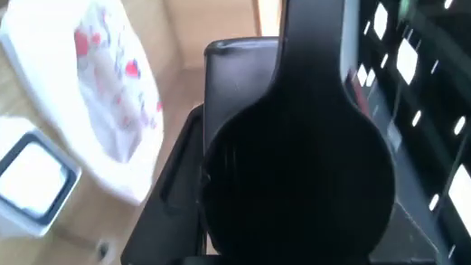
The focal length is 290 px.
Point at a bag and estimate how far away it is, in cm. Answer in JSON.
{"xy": [70, 40], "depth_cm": 36.2}
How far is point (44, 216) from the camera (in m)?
0.321
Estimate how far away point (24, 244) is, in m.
0.363
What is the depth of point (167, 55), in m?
0.810
